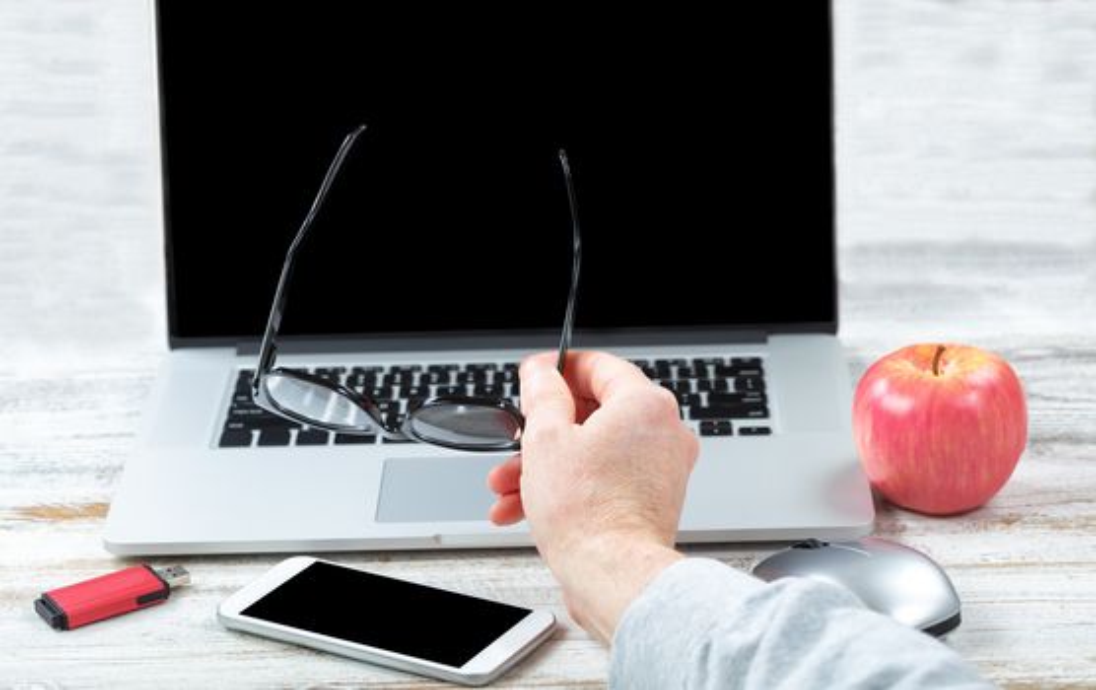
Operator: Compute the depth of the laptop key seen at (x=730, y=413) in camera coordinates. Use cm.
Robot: That's 128.3 centimetres.
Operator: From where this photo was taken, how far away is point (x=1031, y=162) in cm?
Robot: About 149.1 centimetres.
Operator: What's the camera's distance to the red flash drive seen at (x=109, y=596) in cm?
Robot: The camera is 112.7 centimetres from the red flash drive seen at (x=109, y=596).
